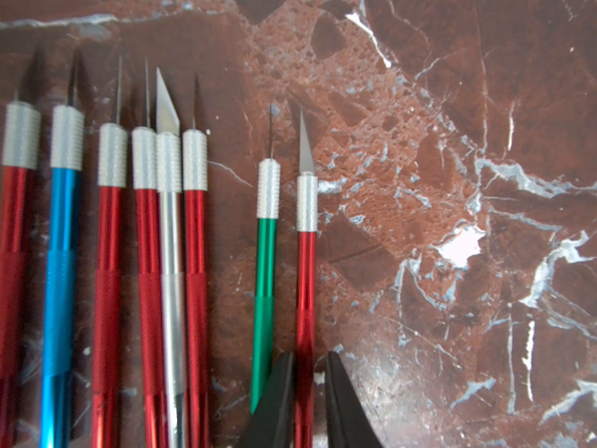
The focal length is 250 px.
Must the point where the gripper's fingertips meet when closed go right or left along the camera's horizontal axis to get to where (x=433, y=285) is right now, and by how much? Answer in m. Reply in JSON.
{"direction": "right", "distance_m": 0.053}

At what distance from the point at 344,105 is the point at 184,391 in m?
0.118

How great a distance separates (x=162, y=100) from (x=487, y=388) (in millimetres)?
170

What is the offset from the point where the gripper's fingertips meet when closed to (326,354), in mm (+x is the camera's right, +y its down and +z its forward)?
(7, -1, 5)

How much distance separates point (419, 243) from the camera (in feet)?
0.339

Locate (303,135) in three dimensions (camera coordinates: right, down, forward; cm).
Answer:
(0.2, -3.4, 10.1)

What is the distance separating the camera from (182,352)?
9.1 cm

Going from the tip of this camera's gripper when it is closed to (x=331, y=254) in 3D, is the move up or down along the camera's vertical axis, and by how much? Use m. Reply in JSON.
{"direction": "up", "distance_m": 0.039}

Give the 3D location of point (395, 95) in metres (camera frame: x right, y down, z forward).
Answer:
(0.041, -0.051, 0.104)

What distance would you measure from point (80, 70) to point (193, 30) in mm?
44

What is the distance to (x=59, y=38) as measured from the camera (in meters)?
0.098

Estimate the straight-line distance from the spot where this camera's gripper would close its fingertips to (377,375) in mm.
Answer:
30

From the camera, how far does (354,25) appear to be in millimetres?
104

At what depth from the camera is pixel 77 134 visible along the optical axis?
0.093 metres

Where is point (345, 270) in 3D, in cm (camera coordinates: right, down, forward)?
(1.9, 1.8, 10.2)

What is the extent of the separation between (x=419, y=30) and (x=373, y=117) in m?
0.042

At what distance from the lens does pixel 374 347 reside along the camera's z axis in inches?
3.99

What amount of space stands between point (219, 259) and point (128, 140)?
2.13 inches

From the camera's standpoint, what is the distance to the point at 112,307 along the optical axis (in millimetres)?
92

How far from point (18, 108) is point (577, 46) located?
0.228 meters

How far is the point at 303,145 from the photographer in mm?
101

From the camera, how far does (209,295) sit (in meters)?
0.099
